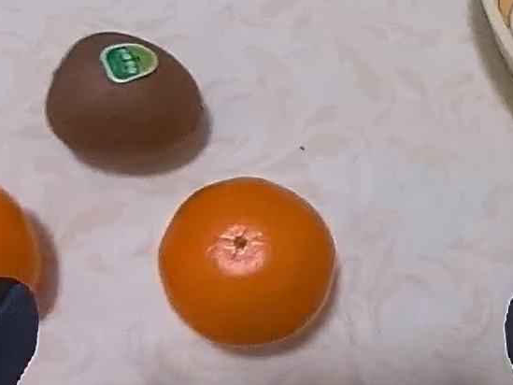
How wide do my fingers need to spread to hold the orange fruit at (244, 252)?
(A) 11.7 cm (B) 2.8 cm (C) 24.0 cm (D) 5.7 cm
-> D
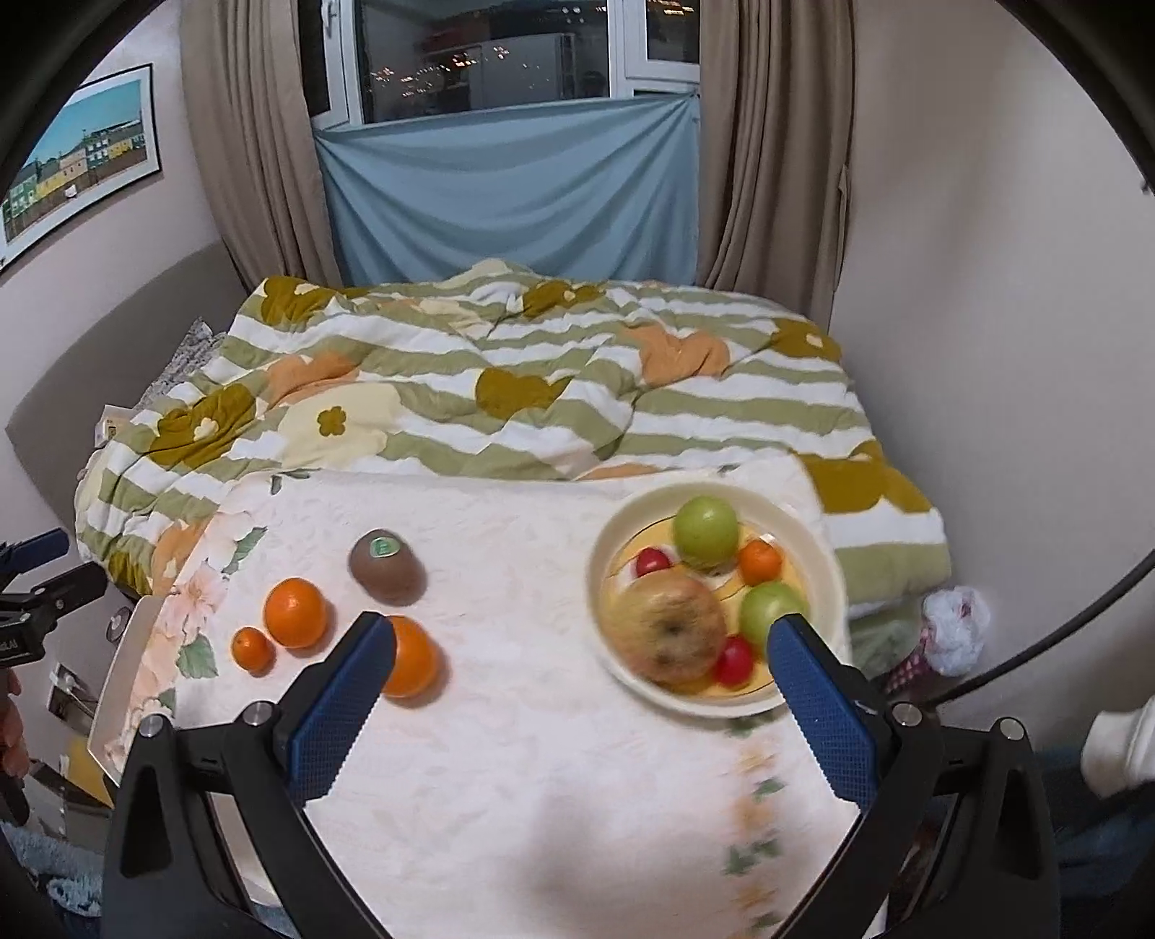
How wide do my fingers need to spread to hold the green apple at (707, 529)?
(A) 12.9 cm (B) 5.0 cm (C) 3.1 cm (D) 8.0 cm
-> B
